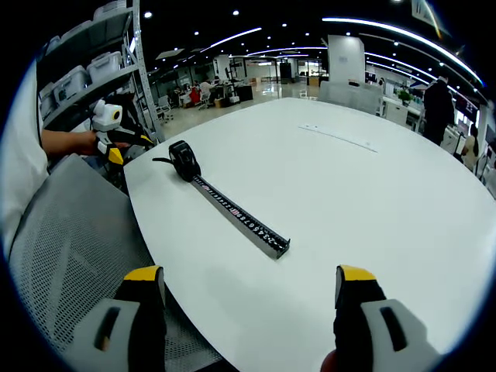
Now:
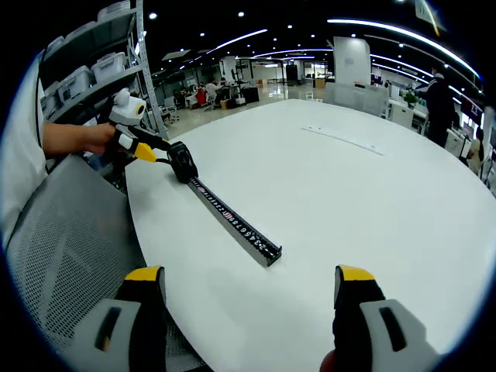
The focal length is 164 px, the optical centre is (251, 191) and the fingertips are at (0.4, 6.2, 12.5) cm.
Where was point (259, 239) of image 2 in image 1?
[267, 234]
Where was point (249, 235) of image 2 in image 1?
[258, 230]
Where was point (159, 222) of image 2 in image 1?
[164, 221]
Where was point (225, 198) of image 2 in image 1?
[230, 195]
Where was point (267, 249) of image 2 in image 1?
[276, 243]
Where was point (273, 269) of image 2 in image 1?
[282, 261]
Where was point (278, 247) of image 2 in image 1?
[287, 240]
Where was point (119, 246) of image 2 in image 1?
[123, 247]
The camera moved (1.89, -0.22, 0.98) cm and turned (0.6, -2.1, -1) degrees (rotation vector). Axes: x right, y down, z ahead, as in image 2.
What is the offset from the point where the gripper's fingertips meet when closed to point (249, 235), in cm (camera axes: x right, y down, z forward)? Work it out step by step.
In image 1: (258, 230)
Lens distortion: small
Corrected for the turn = (258, 230) rotated by (-0.6, 2.1, 1) degrees = (263, 232)
Disparity in x = 263 − 249 = 14 px
Pixels from centre = 263 − 251 = 12 px
Depth = (focal length × move right − pixels from centre × move ahead) / disparity = (164 × 1.89 − 12 × 0.98) / 14 = (309.96 − 11.76) / 14 = 298.2 / 14 = 21.3 cm
Right of the camera = (x − centre x) × depth / focal length = (249 − 251) × 21.3 / 164 = -0.3 cm
Down from the camera = (y − centre y) × depth / focal length = (235 − 191) × 21.3 / 164 = 5.7 cm
From the fingertips = (right, down, depth) − fingertips = (-0.3, 5.7, 21.3) − (0.4, 6.2, 12.5) = (-0.7, -0.5, 8.8) cm
If I closed now, would that point be between the fingertips? no
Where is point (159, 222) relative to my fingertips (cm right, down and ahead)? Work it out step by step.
In image 1: (164, 221)
Lens distortion: too large to triangulate
Depth ≈ 26.8 cm
Right of the camera ≈ -17.2 cm
Down from the camera ≈ 5.8 cm
From the fingertips = (right, down, depth) − fingertips = (-17.2, 5.8, 26.8) − (0.4, 6.2, 12.5) = (-17.6, -0.4, 14.3) cm
If I closed now, would that point be between the fingertips? no
